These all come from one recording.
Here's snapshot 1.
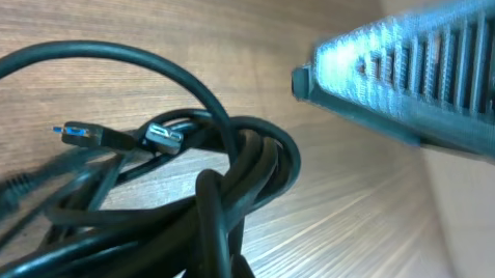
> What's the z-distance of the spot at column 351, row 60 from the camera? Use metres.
0.125 meters.
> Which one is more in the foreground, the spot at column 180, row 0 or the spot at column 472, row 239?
The spot at column 180, row 0.
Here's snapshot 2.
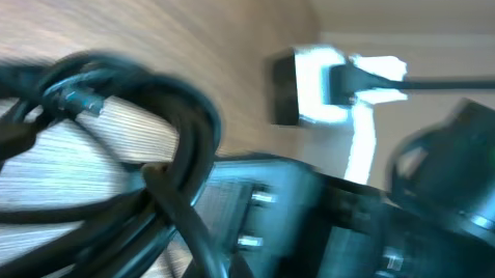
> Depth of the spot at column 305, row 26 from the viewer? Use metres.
0.746 meters.
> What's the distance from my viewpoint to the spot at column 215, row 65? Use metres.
0.428 meters.
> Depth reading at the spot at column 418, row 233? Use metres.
0.191 meters.
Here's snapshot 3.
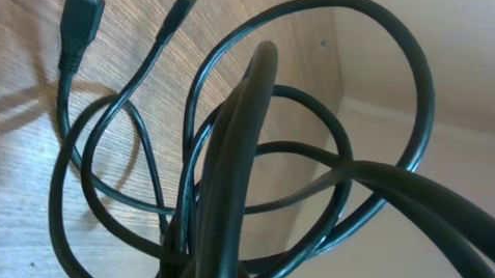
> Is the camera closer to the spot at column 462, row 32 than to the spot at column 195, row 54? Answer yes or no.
No.
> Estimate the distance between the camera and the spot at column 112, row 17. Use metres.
0.189 meters.
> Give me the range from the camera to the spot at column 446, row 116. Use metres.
0.782 meters.
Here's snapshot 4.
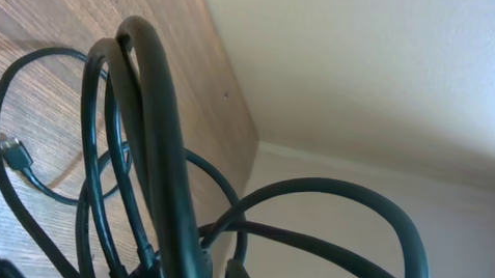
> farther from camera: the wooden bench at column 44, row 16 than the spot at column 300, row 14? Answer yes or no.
No.
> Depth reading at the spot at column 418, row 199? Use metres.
0.857 meters.
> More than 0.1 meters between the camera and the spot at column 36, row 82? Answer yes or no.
Yes.
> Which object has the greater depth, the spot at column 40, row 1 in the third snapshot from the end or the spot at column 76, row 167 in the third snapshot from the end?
The spot at column 76, row 167 in the third snapshot from the end.
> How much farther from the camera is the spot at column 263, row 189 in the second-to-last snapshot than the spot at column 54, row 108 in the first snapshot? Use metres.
0.325 meters.
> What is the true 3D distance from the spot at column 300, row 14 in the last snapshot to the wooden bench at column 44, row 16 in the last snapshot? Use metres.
0.333 meters.
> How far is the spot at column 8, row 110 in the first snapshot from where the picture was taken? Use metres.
0.203 meters.
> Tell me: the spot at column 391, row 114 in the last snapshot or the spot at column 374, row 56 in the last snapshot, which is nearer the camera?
The spot at column 374, row 56 in the last snapshot.
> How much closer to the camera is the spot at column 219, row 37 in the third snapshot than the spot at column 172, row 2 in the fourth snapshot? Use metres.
0.112 meters.
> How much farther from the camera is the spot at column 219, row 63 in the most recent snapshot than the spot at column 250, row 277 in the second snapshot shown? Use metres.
0.507 meters.
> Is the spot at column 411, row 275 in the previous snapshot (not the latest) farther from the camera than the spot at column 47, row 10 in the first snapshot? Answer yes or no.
Yes.
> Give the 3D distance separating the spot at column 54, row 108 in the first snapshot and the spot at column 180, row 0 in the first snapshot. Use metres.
0.170 meters.
